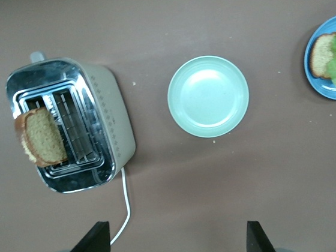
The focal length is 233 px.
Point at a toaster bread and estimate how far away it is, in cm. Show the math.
Pixel: (43, 138)
Endpoints: (28, 112), (53, 165)
Apparent size = sqrt((53 - 28)^2 + (165 - 112)^2) = 59 px
True size: about 10.2 cm
Distance = focal length * true size / apparent size = 233 * 10.2 / 59 = 40.3 cm
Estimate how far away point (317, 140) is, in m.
0.619
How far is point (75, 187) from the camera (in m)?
0.453
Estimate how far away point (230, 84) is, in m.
0.577
